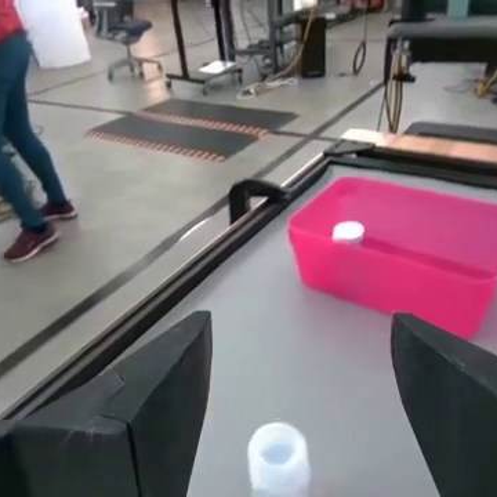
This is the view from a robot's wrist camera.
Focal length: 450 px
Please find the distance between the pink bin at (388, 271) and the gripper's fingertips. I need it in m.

0.276

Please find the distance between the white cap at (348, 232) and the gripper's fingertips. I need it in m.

0.301

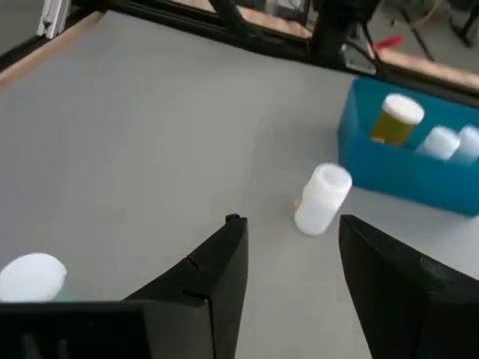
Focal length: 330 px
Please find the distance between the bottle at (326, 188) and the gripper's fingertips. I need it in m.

0.149

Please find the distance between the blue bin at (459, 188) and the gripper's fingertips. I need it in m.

0.298

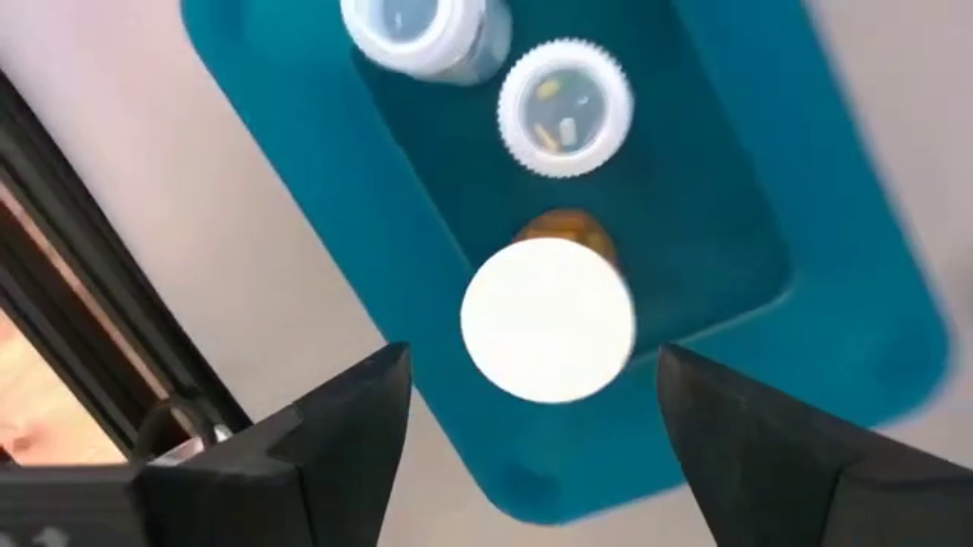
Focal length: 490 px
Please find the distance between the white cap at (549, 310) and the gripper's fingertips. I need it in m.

0.013

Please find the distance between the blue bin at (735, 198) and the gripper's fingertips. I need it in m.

0.107

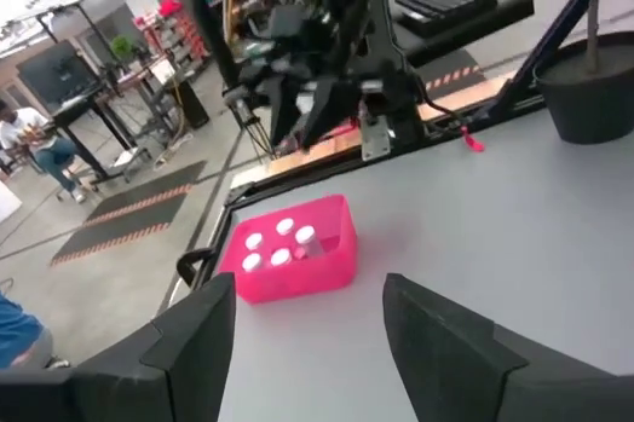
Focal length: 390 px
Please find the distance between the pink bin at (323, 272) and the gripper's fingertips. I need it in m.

0.395

